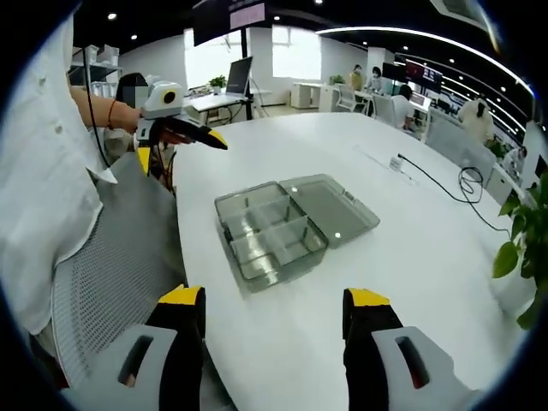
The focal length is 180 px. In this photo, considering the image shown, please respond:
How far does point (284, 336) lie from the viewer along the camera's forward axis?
0.579 feet

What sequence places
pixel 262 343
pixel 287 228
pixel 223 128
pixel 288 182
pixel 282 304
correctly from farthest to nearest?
pixel 223 128 → pixel 288 182 → pixel 287 228 → pixel 282 304 → pixel 262 343

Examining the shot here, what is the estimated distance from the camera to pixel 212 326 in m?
0.182

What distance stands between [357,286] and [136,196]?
39.1cm

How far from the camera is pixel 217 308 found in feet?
0.661

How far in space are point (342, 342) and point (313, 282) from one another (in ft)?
0.310

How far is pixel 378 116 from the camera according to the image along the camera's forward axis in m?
1.764

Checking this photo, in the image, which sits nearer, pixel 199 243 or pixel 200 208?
pixel 199 243

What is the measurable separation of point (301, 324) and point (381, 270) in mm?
147

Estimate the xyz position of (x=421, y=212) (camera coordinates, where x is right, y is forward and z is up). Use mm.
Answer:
(345, 323, -9)

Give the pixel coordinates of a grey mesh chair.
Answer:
[112,256]

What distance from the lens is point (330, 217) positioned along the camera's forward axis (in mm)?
287

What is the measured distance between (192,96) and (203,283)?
3462mm

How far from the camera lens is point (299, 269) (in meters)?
0.229

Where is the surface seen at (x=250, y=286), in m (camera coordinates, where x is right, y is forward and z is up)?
(-0.030, 0.208, -0.096)

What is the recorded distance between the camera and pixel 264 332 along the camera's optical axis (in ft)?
0.590

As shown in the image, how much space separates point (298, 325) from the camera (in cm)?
18.6

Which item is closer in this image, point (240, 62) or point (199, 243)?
point (199, 243)
